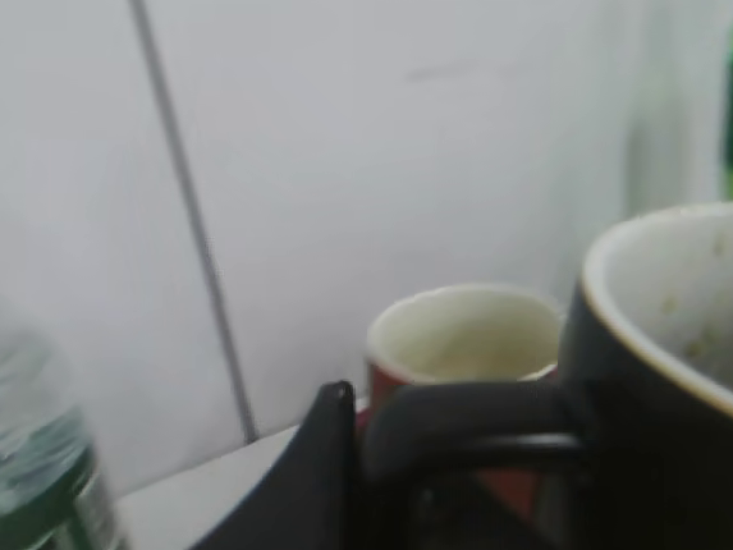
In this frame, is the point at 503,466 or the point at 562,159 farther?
the point at 562,159

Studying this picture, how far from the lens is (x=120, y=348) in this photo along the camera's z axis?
0.898 ft

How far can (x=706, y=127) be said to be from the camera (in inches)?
16.40

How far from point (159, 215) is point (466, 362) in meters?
0.144

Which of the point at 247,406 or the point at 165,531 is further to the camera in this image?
the point at 247,406

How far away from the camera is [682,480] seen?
0.068m

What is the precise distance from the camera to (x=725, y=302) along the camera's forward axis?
0.358 feet

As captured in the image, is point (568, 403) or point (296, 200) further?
point (296, 200)

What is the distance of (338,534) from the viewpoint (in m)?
0.073

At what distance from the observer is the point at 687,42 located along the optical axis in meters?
0.387

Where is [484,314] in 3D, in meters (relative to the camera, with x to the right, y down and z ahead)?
(0.050, 0.016, 0.268)

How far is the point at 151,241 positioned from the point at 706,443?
0.239 meters

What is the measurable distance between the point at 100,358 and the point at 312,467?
0.213 meters

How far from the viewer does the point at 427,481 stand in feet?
0.243

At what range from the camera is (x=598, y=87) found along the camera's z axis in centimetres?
36.2

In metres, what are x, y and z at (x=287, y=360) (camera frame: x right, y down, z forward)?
(-0.040, 0.043, 0.316)

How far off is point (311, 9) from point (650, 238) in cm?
21.0

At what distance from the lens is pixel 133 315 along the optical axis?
10.71 inches

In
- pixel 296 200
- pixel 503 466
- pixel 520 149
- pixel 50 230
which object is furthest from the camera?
pixel 520 149

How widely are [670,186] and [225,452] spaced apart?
1.059 ft

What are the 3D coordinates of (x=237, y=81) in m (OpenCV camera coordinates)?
(-0.054, -0.082, 0.262)

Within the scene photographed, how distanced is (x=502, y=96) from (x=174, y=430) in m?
0.235

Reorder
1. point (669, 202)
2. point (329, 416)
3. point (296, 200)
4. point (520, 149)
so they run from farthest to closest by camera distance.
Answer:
point (669, 202)
point (520, 149)
point (296, 200)
point (329, 416)
